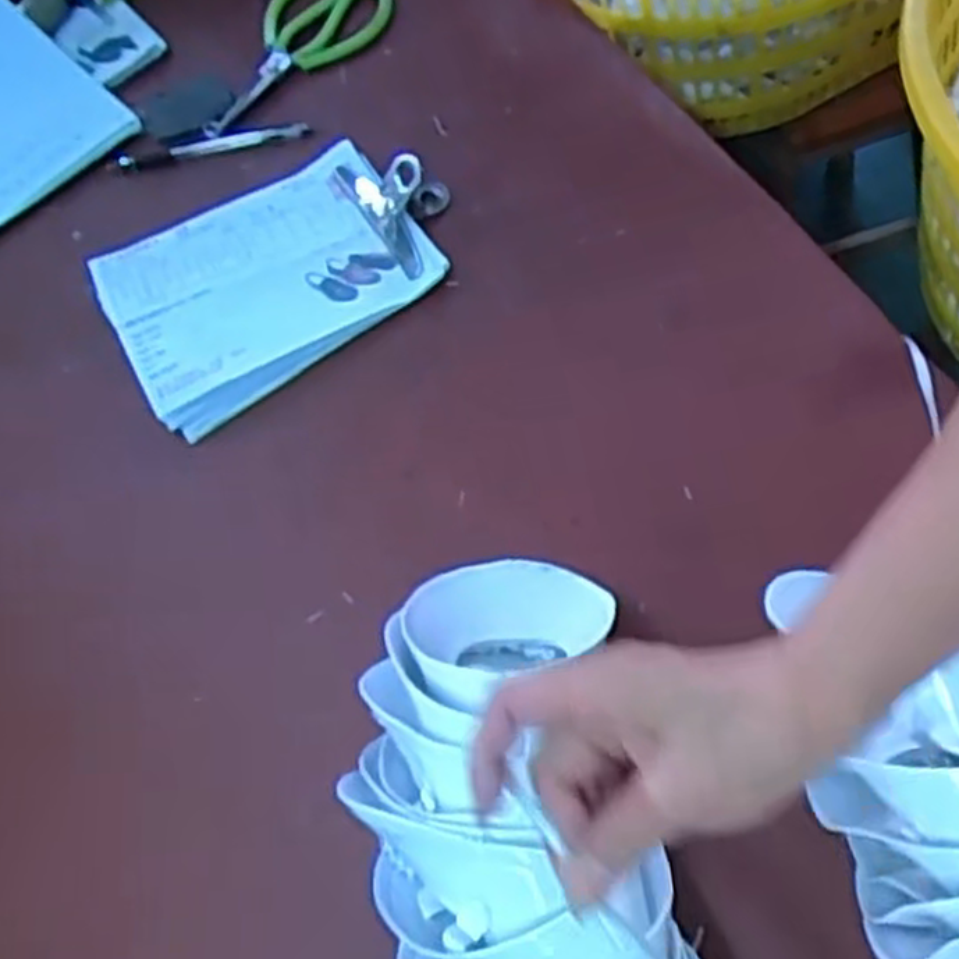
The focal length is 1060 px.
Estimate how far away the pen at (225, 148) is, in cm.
82.9
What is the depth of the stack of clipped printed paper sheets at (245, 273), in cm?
74.4
